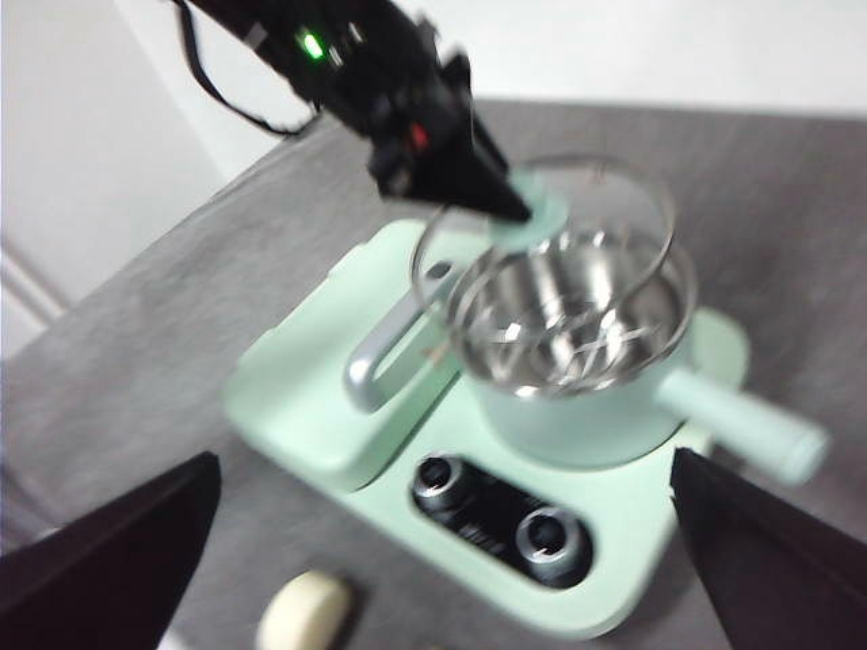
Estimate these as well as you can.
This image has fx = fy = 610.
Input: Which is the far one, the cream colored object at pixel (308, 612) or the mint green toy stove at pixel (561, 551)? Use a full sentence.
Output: Of the cream colored object at pixel (308, 612) and the mint green toy stove at pixel (561, 551), the camera is farther from the cream colored object.
